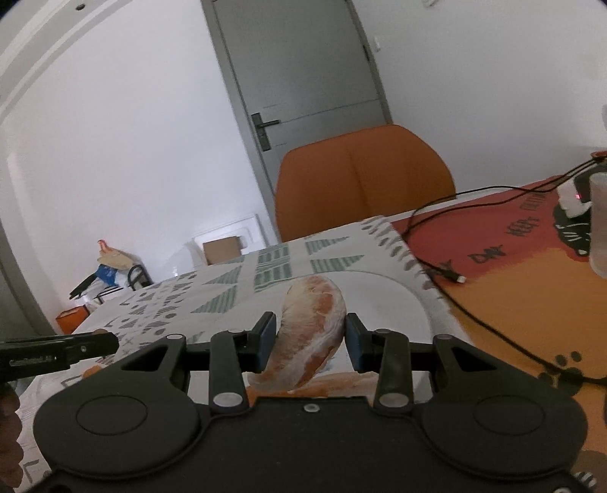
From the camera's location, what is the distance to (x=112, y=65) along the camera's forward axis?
1.24m

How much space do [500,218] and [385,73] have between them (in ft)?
4.44

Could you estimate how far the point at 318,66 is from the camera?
1400 millimetres

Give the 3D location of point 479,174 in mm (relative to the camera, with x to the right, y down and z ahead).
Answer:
(617, -284, 891)

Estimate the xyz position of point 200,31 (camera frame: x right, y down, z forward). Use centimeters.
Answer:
(-69.3, -135.3, 124.8)

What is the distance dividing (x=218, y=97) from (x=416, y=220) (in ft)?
4.89

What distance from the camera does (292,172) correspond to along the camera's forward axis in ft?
2.35

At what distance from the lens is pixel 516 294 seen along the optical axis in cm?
22.6

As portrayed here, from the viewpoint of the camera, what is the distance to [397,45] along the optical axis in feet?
3.42

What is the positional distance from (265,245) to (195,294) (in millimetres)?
1332

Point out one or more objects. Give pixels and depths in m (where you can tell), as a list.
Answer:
- black cable [452, 275]
- peeled orange segment [311, 338]: 0.122 m
- red-orange mat [512, 273]: 0.255 m
- plate [395, 300]: 0.230 m

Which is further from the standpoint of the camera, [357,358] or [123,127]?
[123,127]

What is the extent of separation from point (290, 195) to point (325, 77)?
1.14 m

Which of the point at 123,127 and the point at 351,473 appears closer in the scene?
the point at 351,473

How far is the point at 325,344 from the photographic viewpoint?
12.2cm

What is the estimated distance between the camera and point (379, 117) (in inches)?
60.30

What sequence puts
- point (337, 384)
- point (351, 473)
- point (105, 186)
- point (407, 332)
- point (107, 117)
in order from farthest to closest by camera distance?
point (105, 186)
point (107, 117)
point (407, 332)
point (337, 384)
point (351, 473)

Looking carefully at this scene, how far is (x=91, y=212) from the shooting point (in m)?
1.60
